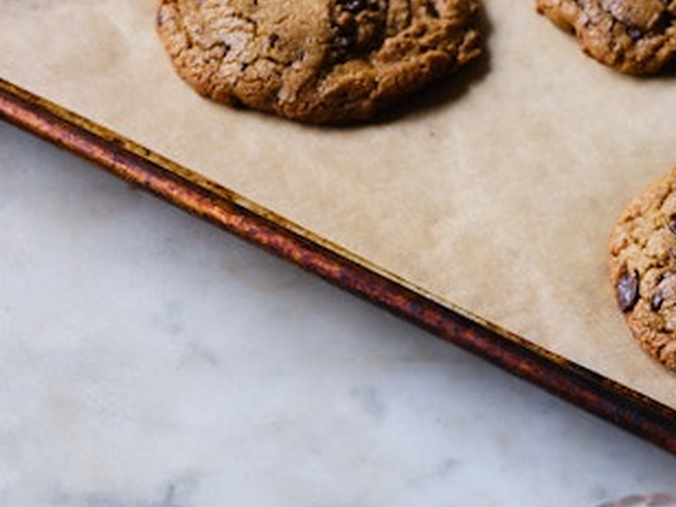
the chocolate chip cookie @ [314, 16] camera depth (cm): 71
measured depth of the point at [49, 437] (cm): 66
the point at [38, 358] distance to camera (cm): 67
